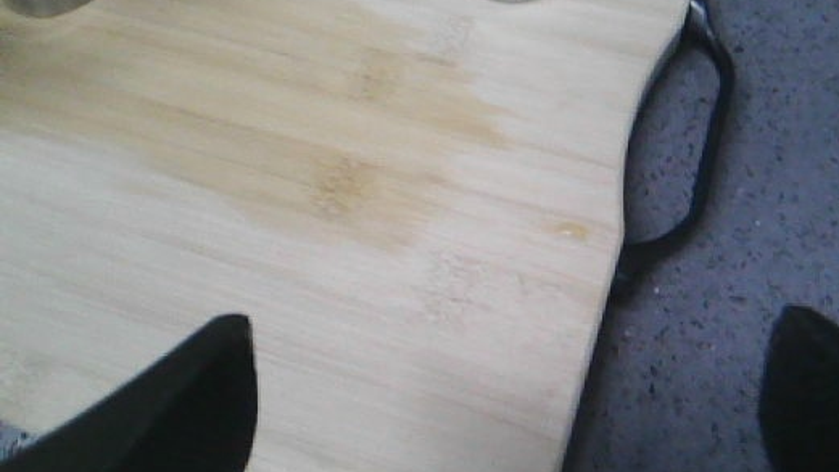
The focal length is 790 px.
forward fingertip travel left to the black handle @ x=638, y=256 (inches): 3.9
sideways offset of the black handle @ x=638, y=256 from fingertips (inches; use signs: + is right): +1.3
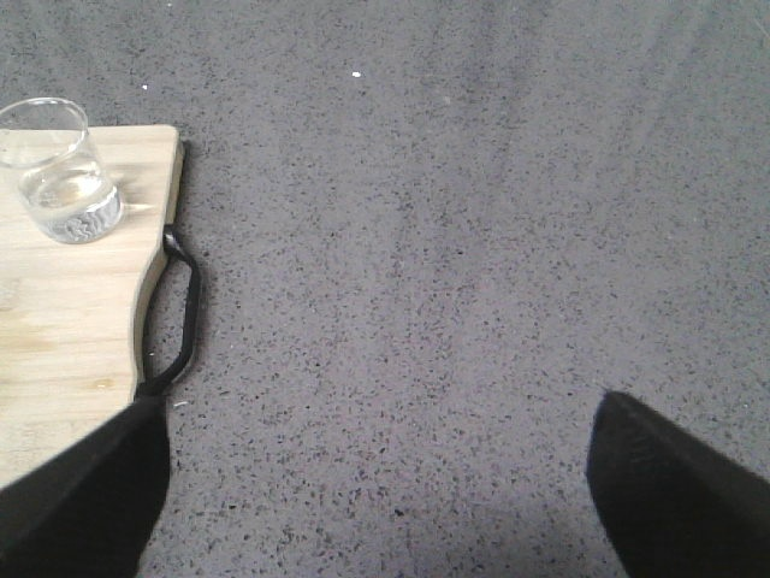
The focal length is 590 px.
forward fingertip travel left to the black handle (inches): 5.6
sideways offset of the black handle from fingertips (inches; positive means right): -4.3
